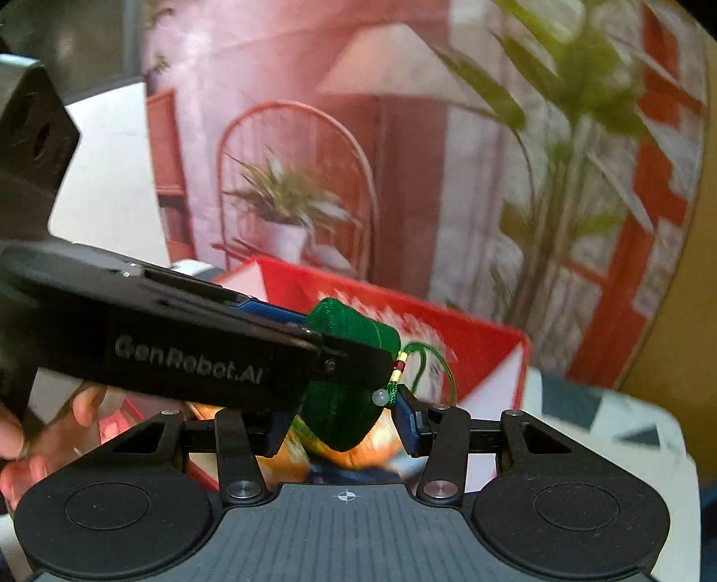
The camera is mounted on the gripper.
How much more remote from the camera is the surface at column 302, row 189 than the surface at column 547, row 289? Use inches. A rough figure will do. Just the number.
6
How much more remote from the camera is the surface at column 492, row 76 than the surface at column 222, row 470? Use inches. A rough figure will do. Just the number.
11
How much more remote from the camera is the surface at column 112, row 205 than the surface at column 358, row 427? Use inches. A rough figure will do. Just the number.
34
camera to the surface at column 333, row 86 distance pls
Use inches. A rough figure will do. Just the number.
19
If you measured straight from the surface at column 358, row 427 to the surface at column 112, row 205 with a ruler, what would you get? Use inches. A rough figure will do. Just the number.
51
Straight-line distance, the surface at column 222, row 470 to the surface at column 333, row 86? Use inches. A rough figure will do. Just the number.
23
